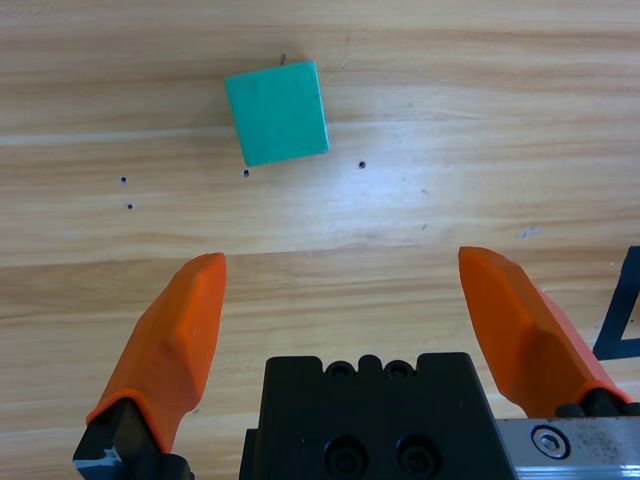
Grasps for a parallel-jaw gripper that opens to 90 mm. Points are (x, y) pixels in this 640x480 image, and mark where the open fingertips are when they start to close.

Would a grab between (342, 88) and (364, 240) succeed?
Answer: No

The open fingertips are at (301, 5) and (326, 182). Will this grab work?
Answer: Yes

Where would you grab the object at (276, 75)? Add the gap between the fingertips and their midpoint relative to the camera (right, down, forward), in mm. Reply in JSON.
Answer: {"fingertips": [[220, 120], [339, 97]], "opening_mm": 63, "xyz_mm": [-20, -69, 202]}

